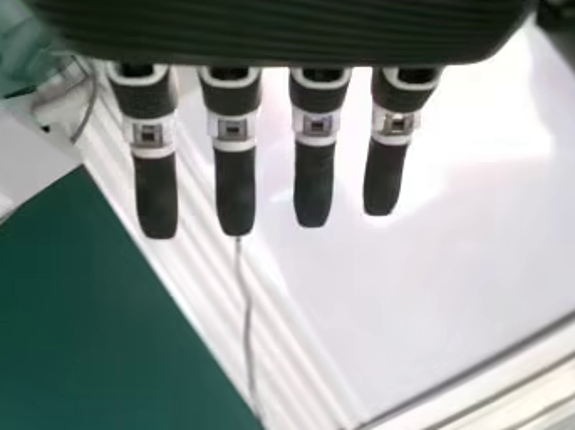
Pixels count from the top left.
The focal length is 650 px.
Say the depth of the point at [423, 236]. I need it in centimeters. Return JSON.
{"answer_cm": 65}
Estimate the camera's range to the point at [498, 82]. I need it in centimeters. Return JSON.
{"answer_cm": 60}
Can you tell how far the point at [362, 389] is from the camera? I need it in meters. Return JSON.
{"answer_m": 0.71}
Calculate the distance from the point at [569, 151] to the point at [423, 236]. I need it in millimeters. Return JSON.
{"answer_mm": 175}
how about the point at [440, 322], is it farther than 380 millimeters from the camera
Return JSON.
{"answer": true}
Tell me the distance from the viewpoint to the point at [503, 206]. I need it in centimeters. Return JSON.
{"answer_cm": 64}
